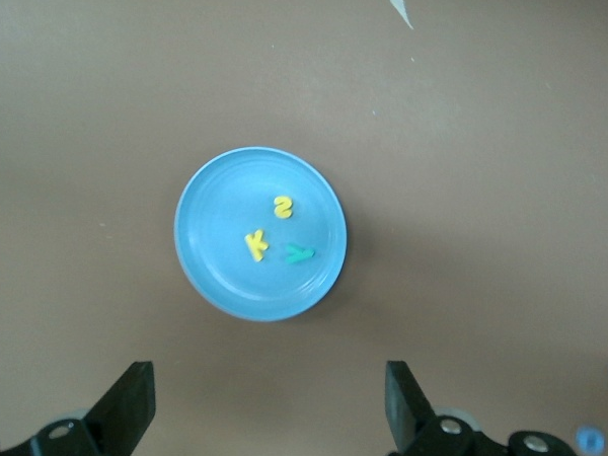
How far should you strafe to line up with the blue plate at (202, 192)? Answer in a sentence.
Centering the tool tip on the blue plate at (202, 192) calls for a sideways translation of 0.097m left.

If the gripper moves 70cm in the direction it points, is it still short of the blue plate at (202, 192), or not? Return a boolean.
false

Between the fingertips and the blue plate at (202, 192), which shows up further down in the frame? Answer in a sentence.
The fingertips are further down in the frame.

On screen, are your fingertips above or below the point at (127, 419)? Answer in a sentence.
The fingertips appear above the point at (127, 419) in the image.

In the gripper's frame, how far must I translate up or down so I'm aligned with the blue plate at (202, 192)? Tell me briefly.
Move 0.070m up.

